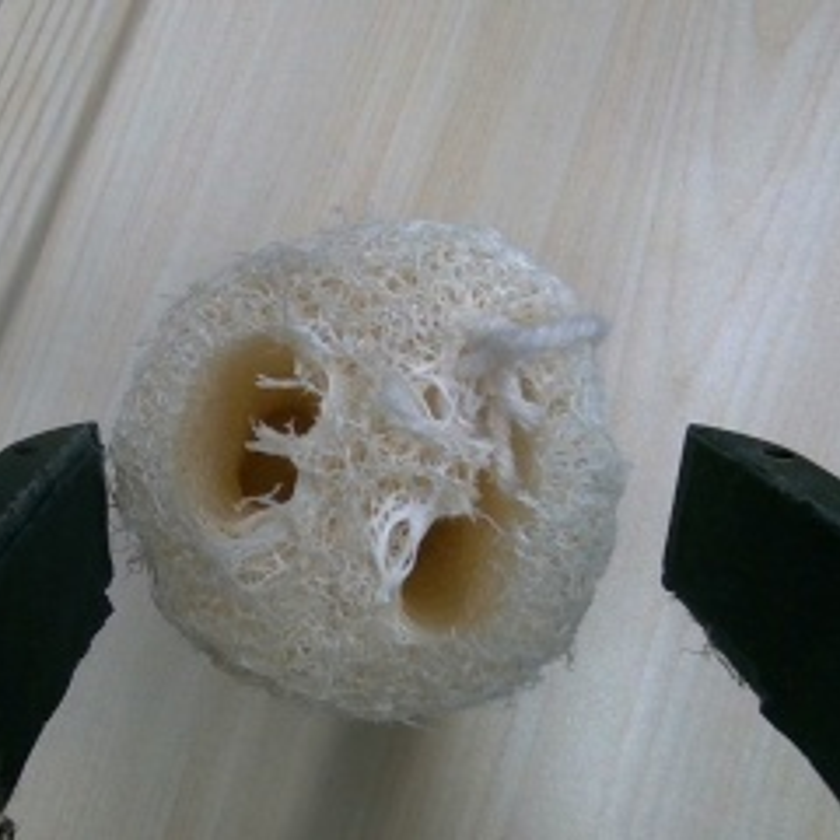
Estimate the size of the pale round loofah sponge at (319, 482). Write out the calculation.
Real size ≈ 5.8 cm
Opposite edges: (122, 512), (610, 438)
Apparent size = √((610 − 122)² + (512 − 438)²) = 494 px
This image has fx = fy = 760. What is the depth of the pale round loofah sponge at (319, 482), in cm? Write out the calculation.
Depth = focal length × real size ÷ apparent size = 760 × 5.8 ÷ 494 = 8.9 cm
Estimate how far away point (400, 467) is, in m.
0.089
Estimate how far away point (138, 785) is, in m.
0.160
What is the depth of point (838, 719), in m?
0.072
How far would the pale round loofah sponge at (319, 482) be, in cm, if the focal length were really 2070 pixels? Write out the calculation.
Depth = focal length × real size ÷ apparent size = 2070 × 5.8 ÷ 494 = 24.3 cm
